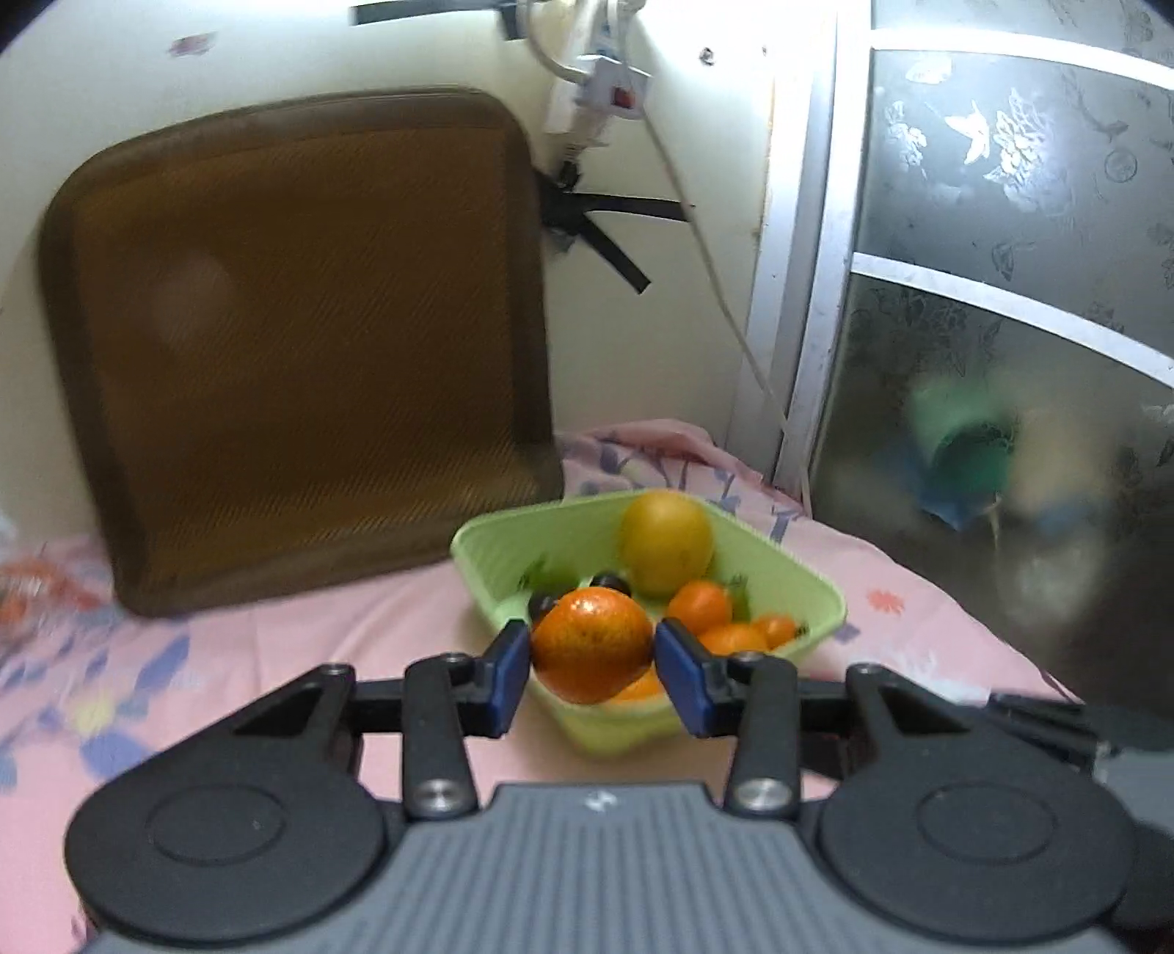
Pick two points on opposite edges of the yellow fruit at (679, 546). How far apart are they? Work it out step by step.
Real span ≈ 6.0 cm
Edge pixels: (616, 546), (715, 546)
Span in pixels = 715 - 616 = 99 px
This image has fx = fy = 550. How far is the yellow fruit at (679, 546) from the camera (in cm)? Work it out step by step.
Depth = focal length × real span / span in pixels = 550 × 6.0 / 99 = 33.3 cm
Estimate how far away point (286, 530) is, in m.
0.349
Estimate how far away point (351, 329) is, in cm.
33.6
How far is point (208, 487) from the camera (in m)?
0.317
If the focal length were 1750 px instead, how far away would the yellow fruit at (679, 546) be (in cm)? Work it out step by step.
Depth = focal length × real span / span in pixels = 1750 × 6.0 / 99 = 106.1 cm
